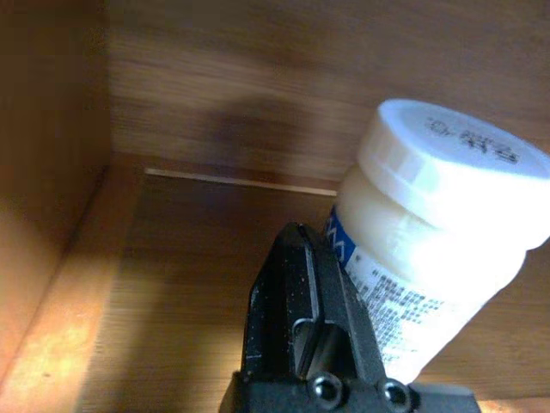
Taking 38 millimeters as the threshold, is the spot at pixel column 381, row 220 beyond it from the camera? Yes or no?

Yes

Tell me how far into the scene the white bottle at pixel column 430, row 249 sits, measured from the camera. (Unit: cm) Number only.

7.3

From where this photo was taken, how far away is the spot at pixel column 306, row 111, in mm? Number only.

243

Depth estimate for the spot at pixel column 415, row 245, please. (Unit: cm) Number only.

8.0

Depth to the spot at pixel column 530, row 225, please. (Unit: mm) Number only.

72

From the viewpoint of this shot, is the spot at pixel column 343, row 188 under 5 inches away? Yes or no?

Yes

